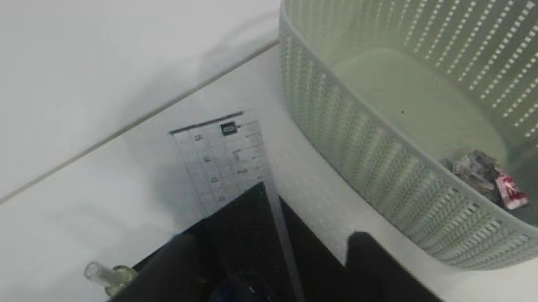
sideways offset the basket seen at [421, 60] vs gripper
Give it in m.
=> Looks like 0.13m to the right.
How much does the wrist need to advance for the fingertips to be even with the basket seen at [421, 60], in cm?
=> 29cm.
